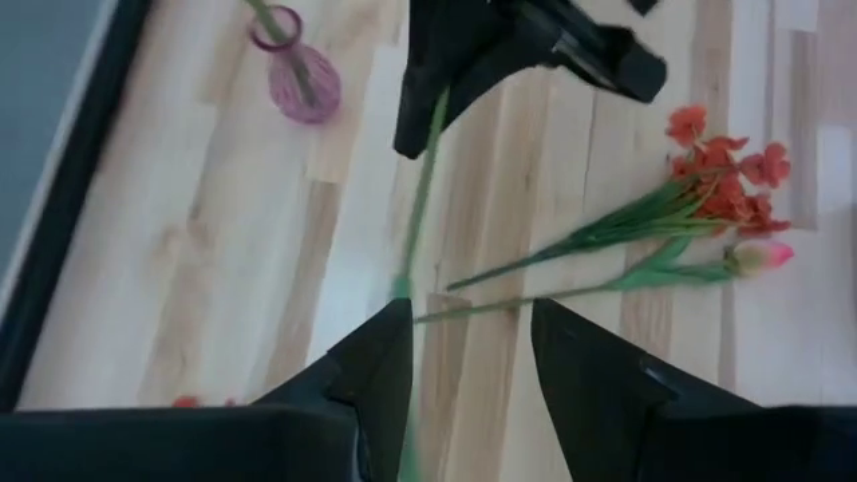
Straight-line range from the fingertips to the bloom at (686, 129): 40.8 cm.
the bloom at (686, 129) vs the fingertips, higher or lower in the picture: Higher.
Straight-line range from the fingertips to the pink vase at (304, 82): 30.5 cm.
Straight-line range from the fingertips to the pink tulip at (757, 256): 36.9 cm.
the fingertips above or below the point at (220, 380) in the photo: Above.
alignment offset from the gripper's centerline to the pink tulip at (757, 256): Right by 26.5 cm, down by 7.8 cm.
